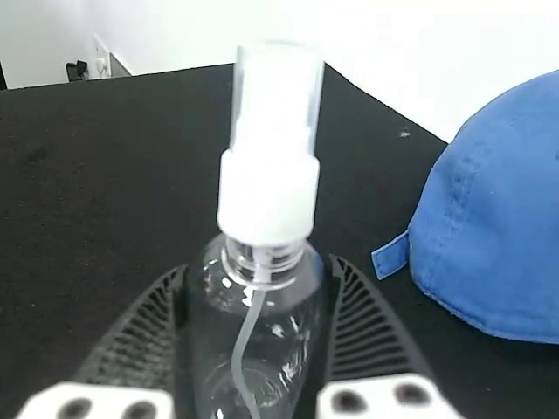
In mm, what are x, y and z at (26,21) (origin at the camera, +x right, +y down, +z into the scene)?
(-852, -634, 1362)

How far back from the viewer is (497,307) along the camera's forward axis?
18.4 cm

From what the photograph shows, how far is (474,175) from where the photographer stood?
19.4 centimetres

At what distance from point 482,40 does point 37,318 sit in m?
0.384

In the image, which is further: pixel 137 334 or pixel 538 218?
pixel 538 218

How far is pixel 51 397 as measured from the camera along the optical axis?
7.4cm

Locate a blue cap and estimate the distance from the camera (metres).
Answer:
(497,236), 0.183 metres

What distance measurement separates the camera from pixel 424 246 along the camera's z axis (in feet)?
0.694

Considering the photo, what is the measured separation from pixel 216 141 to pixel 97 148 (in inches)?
3.27

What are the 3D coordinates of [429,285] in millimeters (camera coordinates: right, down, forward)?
(82, 42, 209)

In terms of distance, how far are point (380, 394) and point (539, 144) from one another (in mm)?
157

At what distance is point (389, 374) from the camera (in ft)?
0.279

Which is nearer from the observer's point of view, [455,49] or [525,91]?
[525,91]

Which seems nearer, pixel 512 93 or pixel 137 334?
pixel 137 334

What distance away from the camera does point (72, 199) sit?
0.781 feet

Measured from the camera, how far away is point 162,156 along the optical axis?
0.280m

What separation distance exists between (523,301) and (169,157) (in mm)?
226

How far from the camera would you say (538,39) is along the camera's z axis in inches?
12.28
